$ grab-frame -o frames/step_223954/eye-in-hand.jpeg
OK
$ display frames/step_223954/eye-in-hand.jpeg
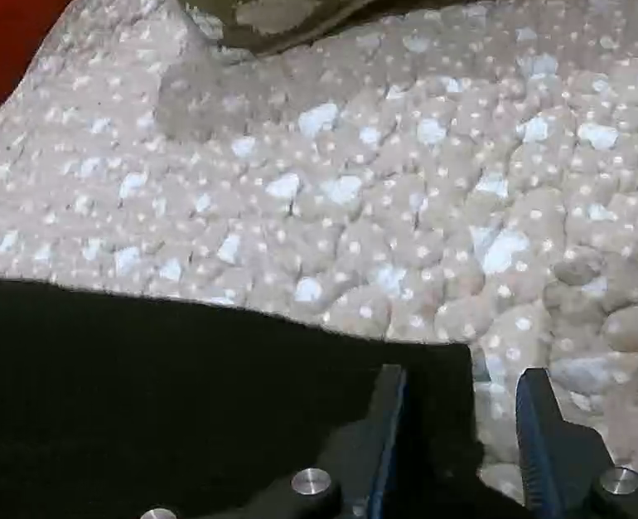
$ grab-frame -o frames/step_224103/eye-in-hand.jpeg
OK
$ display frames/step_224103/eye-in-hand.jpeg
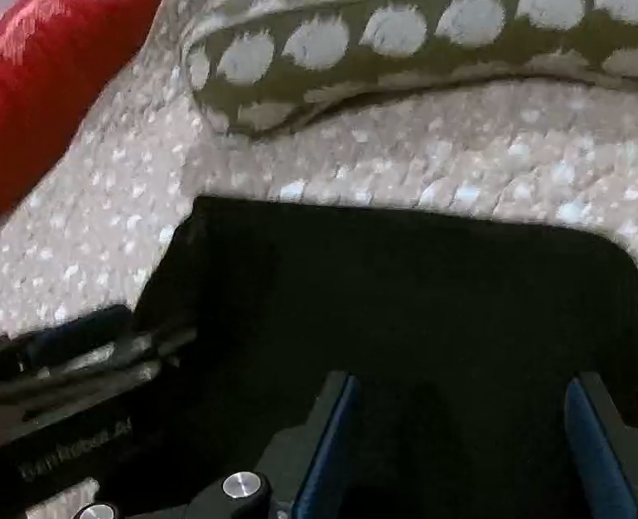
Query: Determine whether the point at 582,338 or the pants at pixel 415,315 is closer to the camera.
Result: point at 582,338
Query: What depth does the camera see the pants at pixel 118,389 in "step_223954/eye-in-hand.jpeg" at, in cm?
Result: 15.0
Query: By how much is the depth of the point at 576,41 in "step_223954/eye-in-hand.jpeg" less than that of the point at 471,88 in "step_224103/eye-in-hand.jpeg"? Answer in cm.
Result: 14.2
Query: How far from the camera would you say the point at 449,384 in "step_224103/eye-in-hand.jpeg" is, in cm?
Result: 15.0
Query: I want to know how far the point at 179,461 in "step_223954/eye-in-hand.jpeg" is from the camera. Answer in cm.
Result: 12.8
